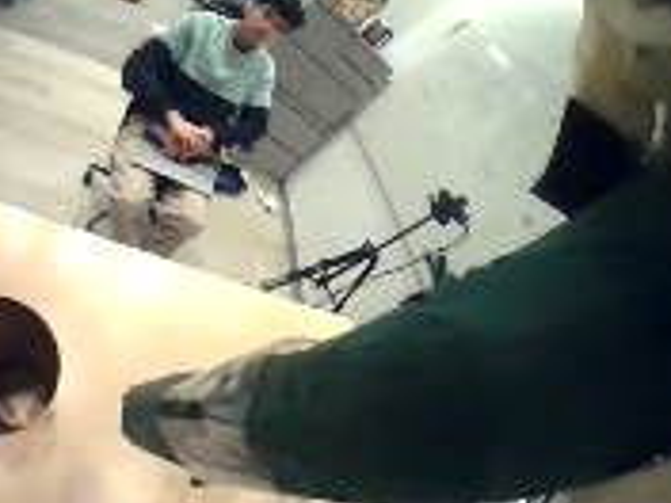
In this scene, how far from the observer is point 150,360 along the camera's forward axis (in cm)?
41.1

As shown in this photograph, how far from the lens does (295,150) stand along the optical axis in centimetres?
231.5

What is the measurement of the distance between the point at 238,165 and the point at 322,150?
0.70m

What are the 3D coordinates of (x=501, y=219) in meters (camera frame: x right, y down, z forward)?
(0.765, -0.157, 1.271)

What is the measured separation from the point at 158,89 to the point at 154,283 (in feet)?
2.33

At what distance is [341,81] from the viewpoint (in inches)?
76.22

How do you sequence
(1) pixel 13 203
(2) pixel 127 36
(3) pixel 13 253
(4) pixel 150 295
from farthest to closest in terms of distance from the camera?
(2) pixel 127 36 → (1) pixel 13 203 → (4) pixel 150 295 → (3) pixel 13 253

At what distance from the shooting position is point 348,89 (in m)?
2.00

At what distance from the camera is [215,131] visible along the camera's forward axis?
3.508 feet

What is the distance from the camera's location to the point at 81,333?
330 millimetres

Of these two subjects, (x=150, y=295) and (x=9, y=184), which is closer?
(x=150, y=295)

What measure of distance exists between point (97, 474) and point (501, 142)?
1875mm

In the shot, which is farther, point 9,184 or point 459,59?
point 459,59

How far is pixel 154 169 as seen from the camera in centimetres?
80.7

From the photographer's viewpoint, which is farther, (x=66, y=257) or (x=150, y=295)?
(x=150, y=295)

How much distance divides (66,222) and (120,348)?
102.4 centimetres

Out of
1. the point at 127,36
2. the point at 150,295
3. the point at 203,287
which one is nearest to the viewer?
the point at 150,295

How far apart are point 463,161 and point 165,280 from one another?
151.5cm

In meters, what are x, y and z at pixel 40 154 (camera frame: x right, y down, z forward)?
(-1.412, -0.557, 0.895)

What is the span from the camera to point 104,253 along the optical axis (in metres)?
0.43

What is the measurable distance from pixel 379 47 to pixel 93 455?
2.50m

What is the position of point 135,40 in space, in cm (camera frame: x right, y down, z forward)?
(-156.3, -193.8, 174.9)

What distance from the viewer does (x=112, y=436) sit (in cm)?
29.1
